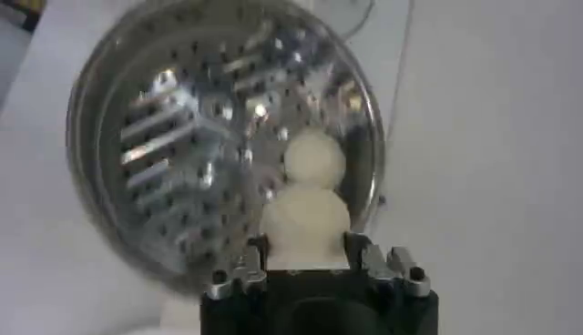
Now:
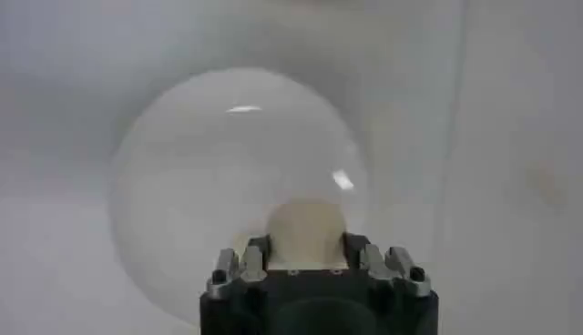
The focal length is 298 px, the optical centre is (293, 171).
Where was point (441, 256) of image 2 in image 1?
out of view
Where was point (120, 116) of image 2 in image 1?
out of view
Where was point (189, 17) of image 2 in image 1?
[105, 265]
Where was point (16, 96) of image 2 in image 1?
out of view
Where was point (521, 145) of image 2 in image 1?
out of view
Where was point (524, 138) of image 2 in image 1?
out of view
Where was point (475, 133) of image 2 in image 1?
out of view
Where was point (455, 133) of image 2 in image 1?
out of view
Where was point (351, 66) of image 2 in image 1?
hidden
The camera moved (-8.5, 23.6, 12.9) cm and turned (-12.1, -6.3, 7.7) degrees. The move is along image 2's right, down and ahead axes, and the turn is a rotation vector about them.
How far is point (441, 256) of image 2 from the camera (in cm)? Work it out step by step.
In image 1: out of view, so can't triangulate
Estimated depth ≈ 43.1 cm
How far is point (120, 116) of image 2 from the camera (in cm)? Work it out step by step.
In image 1: out of view, so can't triangulate
Estimated depth ≈ 30.7 cm
